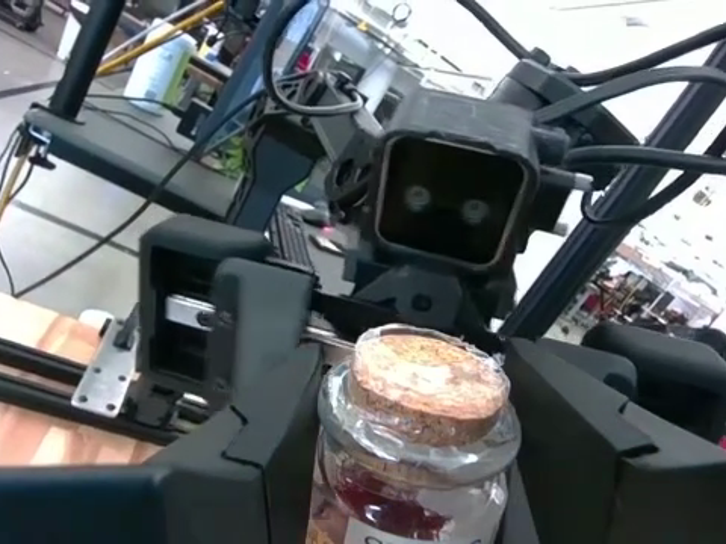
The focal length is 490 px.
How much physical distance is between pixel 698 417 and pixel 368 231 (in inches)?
4.54

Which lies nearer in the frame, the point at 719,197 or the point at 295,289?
the point at 295,289

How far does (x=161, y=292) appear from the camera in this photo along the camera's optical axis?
167 millimetres

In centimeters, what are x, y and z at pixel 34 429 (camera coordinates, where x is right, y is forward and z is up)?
(-34.1, 50.2, -16.4)

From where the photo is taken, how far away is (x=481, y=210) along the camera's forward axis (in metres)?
0.152

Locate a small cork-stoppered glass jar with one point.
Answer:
(413, 431)

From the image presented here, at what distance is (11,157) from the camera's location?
3.043ft

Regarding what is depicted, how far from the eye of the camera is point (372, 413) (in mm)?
80

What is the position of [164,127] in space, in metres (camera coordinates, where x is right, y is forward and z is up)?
(-0.478, 1.177, 0.347)

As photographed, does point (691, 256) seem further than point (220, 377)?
Yes

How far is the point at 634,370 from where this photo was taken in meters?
0.137

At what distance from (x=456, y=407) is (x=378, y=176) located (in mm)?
92

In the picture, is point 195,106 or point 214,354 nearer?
point 214,354

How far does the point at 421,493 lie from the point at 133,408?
1.891 feet

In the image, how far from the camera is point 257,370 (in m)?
0.130

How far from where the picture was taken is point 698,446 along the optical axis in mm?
62

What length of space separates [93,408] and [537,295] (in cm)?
52.7

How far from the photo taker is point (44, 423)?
20.27 inches
